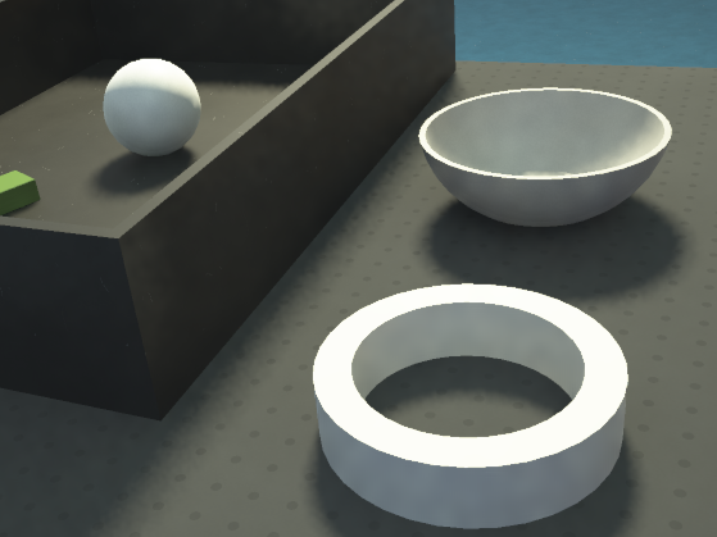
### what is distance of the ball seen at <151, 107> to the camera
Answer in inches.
20.0 inches

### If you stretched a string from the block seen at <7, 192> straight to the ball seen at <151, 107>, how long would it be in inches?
3.6 inches

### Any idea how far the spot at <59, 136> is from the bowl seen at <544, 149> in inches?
12.3 inches

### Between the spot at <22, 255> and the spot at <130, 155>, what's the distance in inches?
9.8 inches

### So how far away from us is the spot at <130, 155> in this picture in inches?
21.7 inches

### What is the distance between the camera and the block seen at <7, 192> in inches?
19.2 inches

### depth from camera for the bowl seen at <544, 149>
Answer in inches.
19.1 inches

